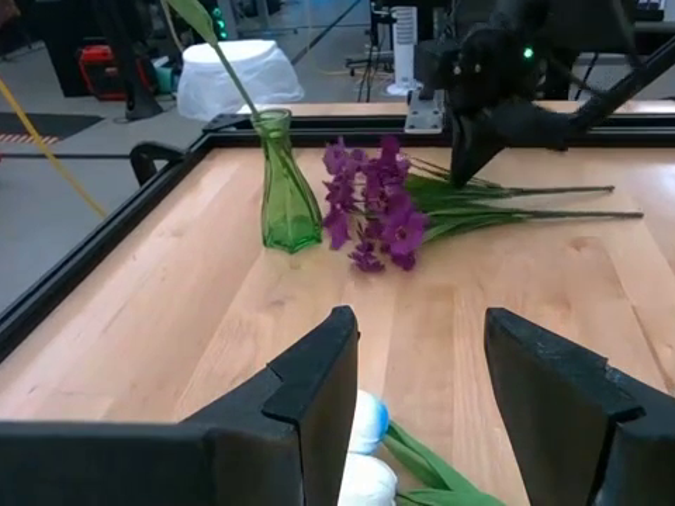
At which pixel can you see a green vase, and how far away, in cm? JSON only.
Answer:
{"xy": [287, 190], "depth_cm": 43.6}

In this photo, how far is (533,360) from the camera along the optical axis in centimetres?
7.5

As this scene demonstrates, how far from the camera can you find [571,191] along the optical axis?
19.18 inches

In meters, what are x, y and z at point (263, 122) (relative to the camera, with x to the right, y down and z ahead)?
(-0.062, -0.112, 0.402)

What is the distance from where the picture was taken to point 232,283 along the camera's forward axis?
0.430 meters

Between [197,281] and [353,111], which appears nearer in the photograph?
[197,281]

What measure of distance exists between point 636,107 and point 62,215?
2.576 metres

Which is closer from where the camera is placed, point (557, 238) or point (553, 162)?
point (557, 238)

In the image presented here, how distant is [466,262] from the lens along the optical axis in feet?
1.354

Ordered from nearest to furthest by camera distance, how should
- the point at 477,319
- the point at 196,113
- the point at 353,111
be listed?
the point at 477,319, the point at 353,111, the point at 196,113

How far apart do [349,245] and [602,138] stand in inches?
14.83

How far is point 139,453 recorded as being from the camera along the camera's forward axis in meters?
0.037

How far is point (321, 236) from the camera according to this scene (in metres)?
0.464

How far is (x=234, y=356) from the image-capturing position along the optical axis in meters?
0.356

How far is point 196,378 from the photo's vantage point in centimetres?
34.3

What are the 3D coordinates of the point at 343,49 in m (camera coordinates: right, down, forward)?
(0.067, -1.838, 4.141)

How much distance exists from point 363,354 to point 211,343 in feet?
0.402

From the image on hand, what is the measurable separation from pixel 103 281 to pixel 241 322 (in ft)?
0.532
